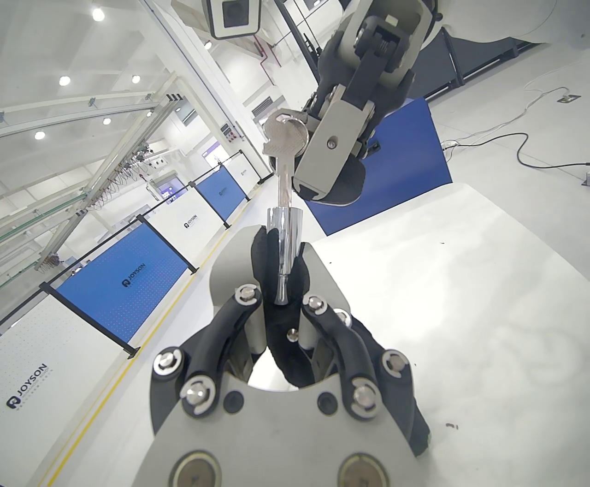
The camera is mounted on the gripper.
**Question:** Distance of the key at pixel (283, 143) from the lens? Report lengths in cm. Roughly is fine.
**Answer:** 11 cm

**Question:** Tell me how far into the scene the lock at pixel (285, 222) sits, measured from the camera. Report lengths in cm. Roughly is fine.
**Answer:** 11 cm

**Question:** the depth at pixel (416, 144)? Report lengths in cm. Roughly is fine.
**Answer:** 56 cm

**Question:** Tell me which of pixel (260, 100) and pixel (116, 34) is more distant from the lens.
**Answer:** pixel (260, 100)

